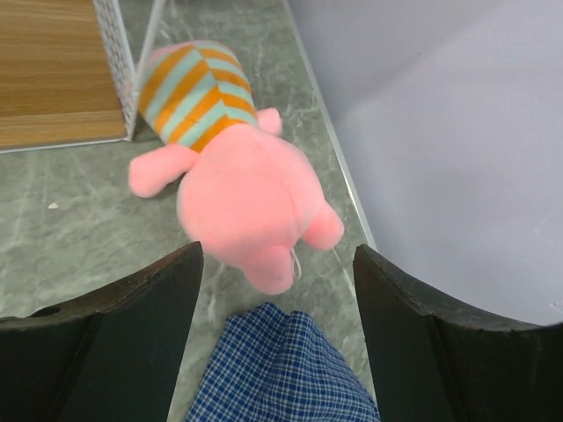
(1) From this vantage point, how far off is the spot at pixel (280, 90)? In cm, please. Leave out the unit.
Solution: 36.2
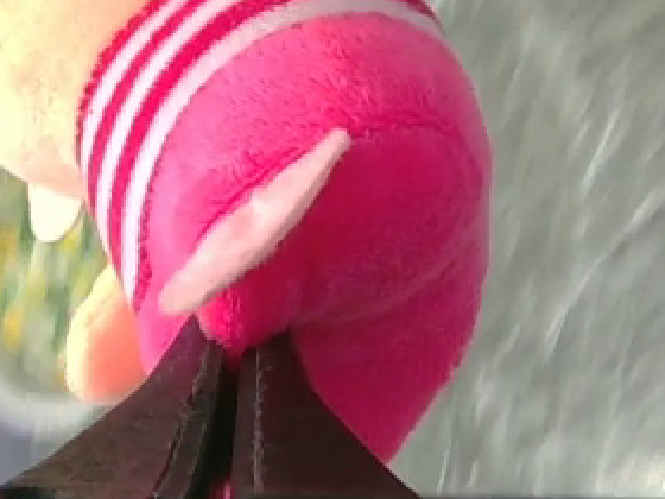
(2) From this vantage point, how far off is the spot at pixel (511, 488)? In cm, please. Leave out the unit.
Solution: 41.2
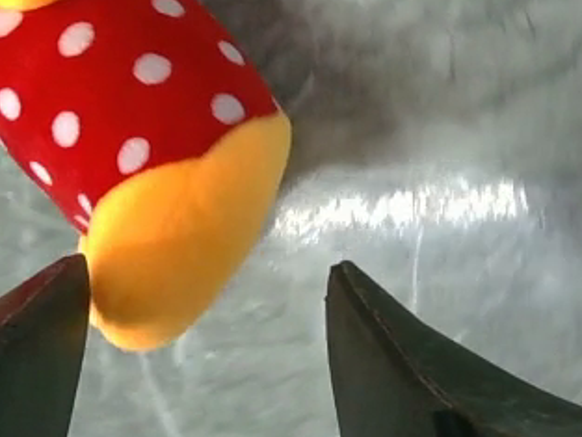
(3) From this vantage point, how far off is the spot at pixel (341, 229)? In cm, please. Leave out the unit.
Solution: 21.3
